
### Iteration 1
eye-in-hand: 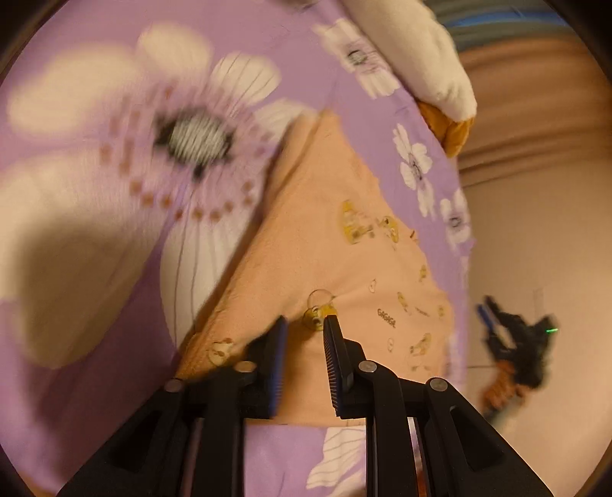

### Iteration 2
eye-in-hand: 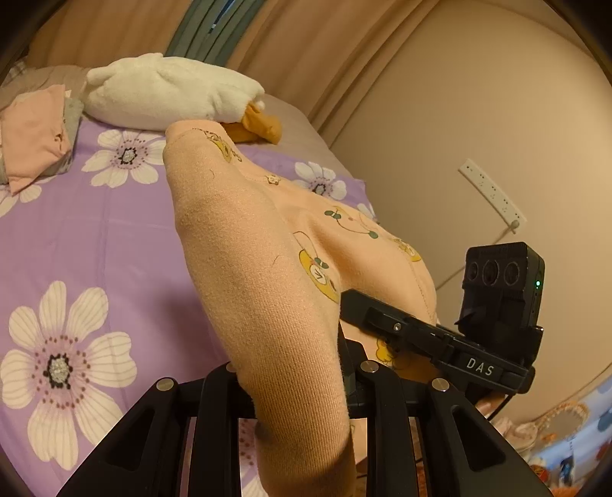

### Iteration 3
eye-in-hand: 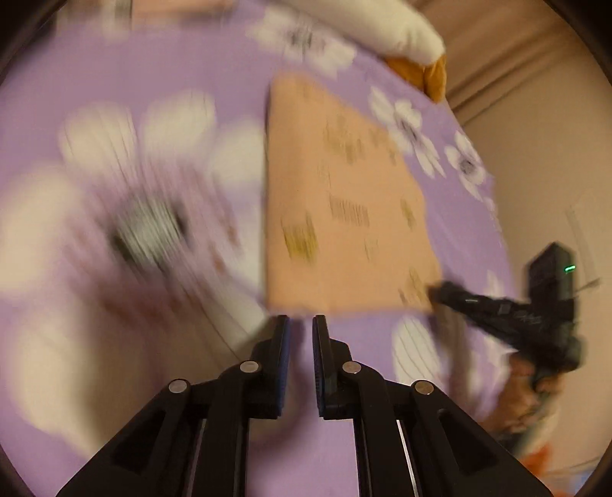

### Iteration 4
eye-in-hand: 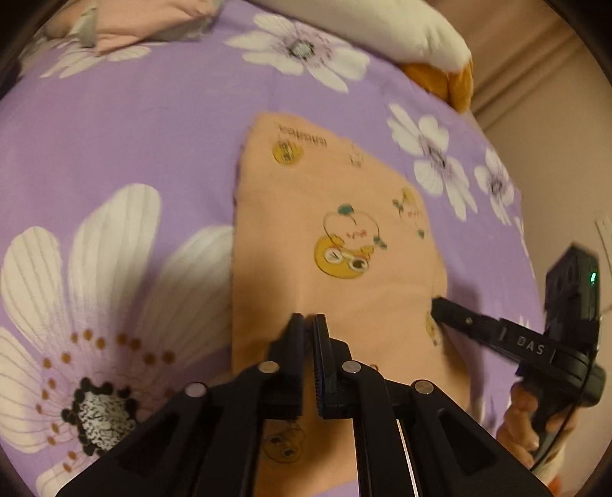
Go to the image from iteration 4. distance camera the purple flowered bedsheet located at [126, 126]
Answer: 14.2 cm.
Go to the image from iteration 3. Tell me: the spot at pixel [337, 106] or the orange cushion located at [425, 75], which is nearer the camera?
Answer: The spot at pixel [337, 106].
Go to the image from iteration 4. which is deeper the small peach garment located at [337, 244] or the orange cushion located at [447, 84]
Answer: The orange cushion.
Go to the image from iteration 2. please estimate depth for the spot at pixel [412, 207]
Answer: 126.3 cm.
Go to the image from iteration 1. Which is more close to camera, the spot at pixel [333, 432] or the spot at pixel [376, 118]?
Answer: The spot at pixel [333, 432].
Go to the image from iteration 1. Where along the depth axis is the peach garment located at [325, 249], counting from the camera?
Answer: 16.2 cm.
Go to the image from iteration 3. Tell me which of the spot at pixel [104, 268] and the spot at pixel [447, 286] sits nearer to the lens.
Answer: The spot at pixel [104, 268].
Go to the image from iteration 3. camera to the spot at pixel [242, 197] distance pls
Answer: 16.4 cm.
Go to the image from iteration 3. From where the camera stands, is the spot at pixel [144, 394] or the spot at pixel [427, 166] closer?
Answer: The spot at pixel [144, 394].
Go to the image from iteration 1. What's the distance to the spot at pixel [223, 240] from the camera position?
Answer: 12.4 cm.
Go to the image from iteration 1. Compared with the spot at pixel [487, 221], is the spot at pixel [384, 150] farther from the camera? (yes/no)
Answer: No.
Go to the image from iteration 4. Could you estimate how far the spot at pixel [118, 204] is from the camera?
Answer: 12.2 cm.
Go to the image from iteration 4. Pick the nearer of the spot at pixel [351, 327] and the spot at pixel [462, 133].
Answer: The spot at pixel [351, 327].
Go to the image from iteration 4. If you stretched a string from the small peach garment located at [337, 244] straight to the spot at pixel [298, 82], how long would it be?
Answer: 28.0 cm.
